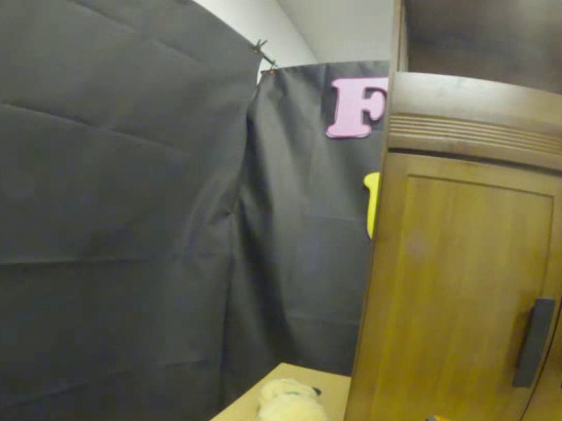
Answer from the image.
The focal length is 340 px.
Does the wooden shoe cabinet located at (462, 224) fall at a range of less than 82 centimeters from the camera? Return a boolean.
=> True
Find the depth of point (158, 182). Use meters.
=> 1.130
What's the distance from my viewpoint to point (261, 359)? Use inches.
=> 50.7
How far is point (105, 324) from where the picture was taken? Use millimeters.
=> 891
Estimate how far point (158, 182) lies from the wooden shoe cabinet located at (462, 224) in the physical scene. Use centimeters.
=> 100.6
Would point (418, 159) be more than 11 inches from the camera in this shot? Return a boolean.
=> True
